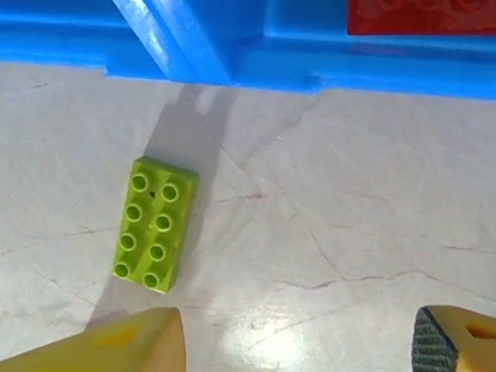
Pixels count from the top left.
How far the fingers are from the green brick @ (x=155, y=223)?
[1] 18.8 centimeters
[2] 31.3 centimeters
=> 1
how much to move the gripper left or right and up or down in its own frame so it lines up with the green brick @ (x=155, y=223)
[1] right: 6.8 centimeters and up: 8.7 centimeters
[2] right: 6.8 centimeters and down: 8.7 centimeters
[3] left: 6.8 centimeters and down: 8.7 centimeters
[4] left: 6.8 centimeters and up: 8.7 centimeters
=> 3
